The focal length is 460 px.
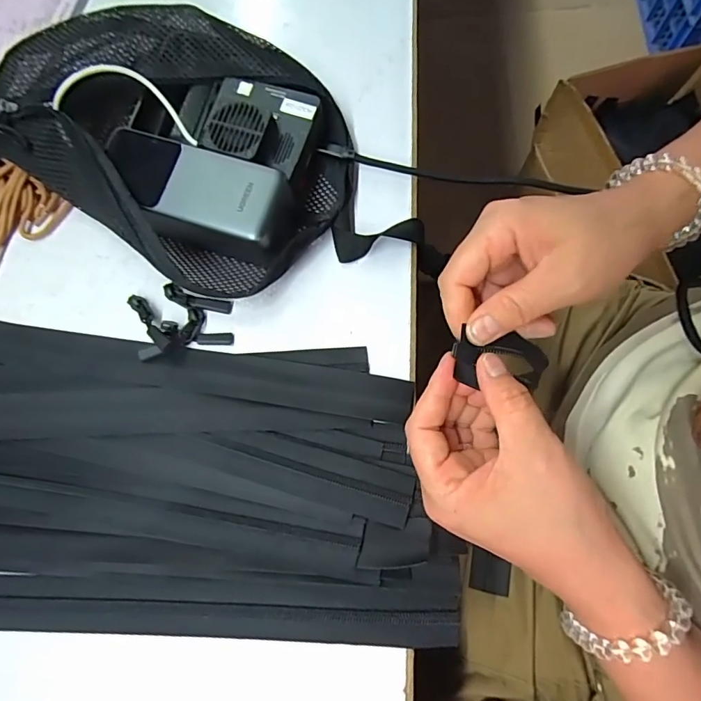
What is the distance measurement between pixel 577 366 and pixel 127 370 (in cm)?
35.9

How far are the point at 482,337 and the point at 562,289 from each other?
4.6 cm

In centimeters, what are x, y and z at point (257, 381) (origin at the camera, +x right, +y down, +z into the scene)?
(-6.2, 2.1, 30.6)

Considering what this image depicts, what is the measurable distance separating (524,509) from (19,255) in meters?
0.390

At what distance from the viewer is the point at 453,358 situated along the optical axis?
24.9 centimetres

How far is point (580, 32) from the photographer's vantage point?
4.869 feet

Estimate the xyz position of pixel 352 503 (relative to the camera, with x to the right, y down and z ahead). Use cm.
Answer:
(0.1, 9.3, 27.4)

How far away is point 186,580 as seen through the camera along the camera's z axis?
0.272m

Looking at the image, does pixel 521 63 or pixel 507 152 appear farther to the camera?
pixel 507 152

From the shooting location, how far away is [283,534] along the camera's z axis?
0.270 meters

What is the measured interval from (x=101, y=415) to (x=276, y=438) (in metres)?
0.117

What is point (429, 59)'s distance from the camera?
159.2 cm

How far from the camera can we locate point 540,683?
338 mm

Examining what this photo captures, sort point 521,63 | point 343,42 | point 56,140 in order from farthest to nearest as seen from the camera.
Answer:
point 521,63 > point 343,42 > point 56,140

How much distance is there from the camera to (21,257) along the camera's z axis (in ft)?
1.138

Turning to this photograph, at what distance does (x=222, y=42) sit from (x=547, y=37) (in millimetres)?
1610

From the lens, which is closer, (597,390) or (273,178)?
(273,178)

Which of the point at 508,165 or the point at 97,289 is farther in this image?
the point at 508,165

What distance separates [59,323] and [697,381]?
426 millimetres

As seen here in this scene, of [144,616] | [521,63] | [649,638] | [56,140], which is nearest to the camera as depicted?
[649,638]

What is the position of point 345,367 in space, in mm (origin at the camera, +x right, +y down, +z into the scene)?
(-3, 12, 309)

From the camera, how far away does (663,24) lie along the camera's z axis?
1302mm

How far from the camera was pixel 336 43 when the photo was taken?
15.46 inches
